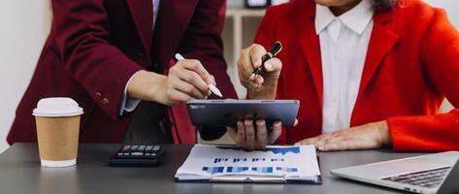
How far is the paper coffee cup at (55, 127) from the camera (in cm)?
118.1
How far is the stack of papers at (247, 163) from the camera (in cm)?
116.2
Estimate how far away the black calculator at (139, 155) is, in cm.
119.9
